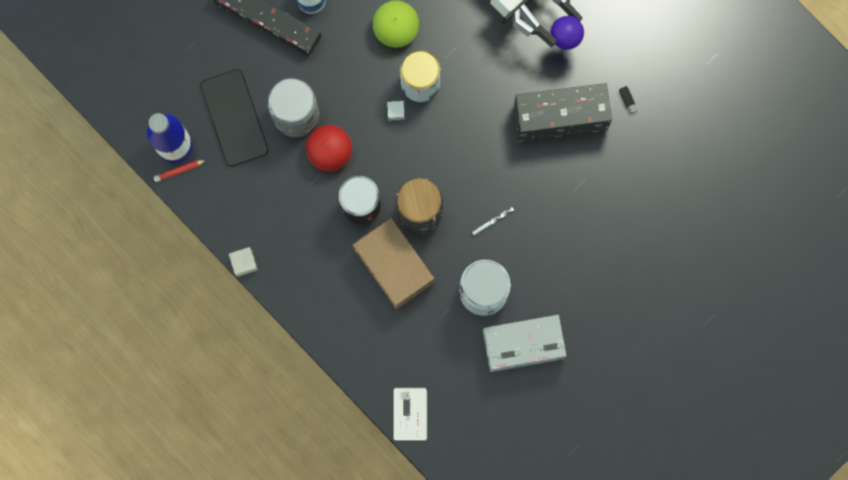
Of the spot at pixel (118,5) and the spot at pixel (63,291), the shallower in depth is the spot at pixel (118,5).
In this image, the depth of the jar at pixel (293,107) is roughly 12.0 ft.
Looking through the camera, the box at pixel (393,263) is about 12.1 ft away.
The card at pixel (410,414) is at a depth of 12.3 ft.
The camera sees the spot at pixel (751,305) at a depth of 12.3 ft.
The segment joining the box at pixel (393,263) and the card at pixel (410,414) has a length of 0.8 ft.
